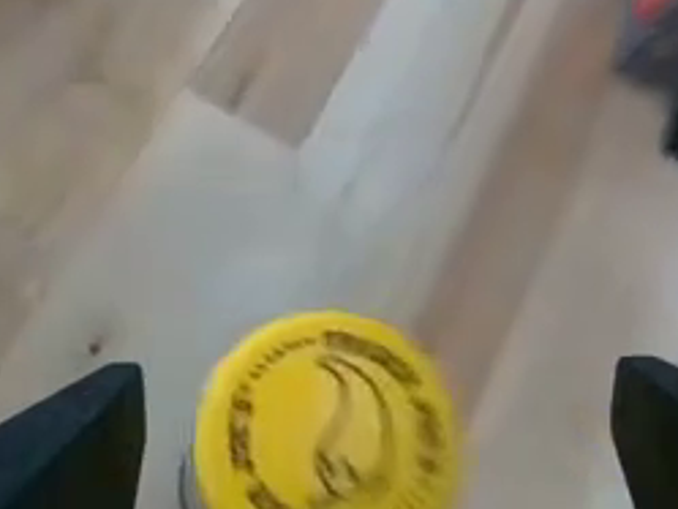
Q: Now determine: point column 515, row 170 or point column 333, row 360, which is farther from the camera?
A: I'd go with point column 515, row 170.
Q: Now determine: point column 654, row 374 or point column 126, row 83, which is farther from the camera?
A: I'd go with point column 126, row 83.
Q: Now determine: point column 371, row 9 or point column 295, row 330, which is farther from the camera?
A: I'd go with point column 371, row 9.
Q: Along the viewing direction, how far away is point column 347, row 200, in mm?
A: It's roughly 290 mm from the lens.
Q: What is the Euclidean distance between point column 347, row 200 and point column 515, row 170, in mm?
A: Just about 61 mm.
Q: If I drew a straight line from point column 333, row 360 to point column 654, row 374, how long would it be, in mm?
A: Estimated: 71 mm.
